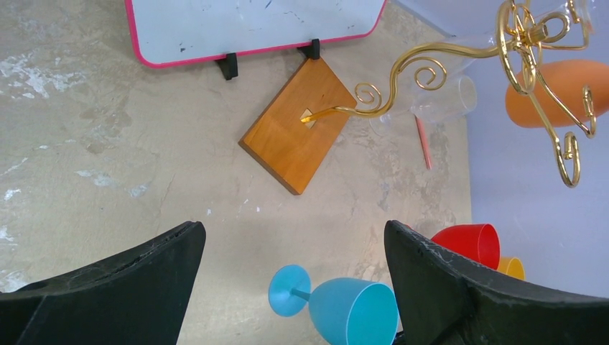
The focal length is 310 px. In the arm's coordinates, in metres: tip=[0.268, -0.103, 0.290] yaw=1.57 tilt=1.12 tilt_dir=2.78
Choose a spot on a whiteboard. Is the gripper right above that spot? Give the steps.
Whiteboard: pixel (187, 31)
Going straight down, the gripper lands at: (163, 227)
Error right in the image ≈ -0.006 m (as if seen from straight overhead; perspective puts the point's pixel right of the landing spot)
Error up in the image ≈ 0.222 m
Image right, in the arm's axes = (cos(yaw), sin(yaw)) = (cos(1.57), sin(1.57)) = (0.001, 1.000)
Image up, in the arm's axes = (-sin(yaw), cos(yaw)) = (-1.000, 0.001)
Move = error right · image right + error up · image up = -0.006 · (0.001, 1.000) + 0.222 · (-1.000, 0.001) = (-0.222, -0.006) m
New position = tip + move = (0.268, -0.103) + (-0.222, -0.006) = (0.046, -0.109) m
Length of the move = √((-0.222)² + (-0.006)²) = 0.222 m
Lined up (within 0.02 m)? 0.222 ≥ 0.02, so no
